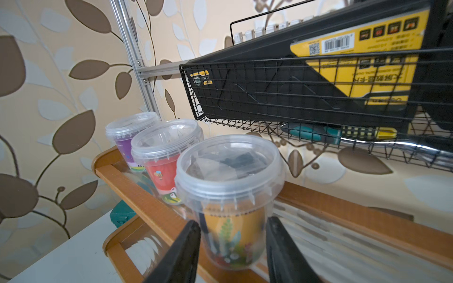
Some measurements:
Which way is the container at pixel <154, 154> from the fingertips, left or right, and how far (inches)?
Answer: 2.6 in to the left, roughly.
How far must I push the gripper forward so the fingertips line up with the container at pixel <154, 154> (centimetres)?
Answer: Approx. 5.5 cm.
